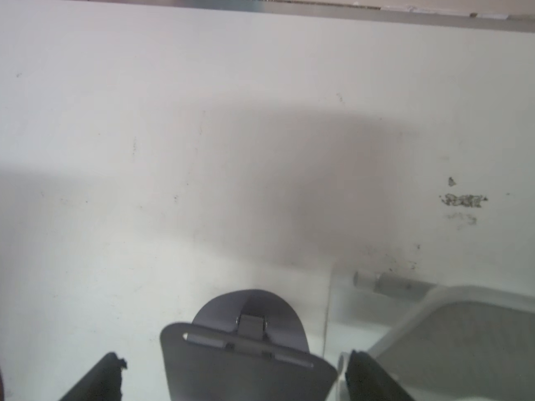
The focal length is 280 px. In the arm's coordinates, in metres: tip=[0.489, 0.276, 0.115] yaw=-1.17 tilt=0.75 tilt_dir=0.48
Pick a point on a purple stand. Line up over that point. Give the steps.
Purple stand: pixel (245, 388)
Spot straight below the gripper: (237, 367)
Gap right in the image ≈ 0.002 m
Gap up in the image ≈ -0.008 m
Image right, in the arm's axes = (cos(yaw), sin(yaw)) = (cos(-1.17), sin(-1.17)) = (0.390, -0.921)
Image up, in the arm's axes = (-sin(yaw), cos(yaw)) = (0.921, 0.390)
Move = gap right · image right + gap up · image up = 0.002 · (0.390, -0.921) + (-0.008) · (0.921, 0.390) = (-0.007, -0.005) m
New position = tip + move = (0.489, 0.276) + (-0.007, -0.005) = (0.482, 0.271) m
Length of the move = √((-0.007)² + (-0.005)²) = 0.009 m
Lined up already (within 0.02 m)? 0.009 < 0.02, so yes
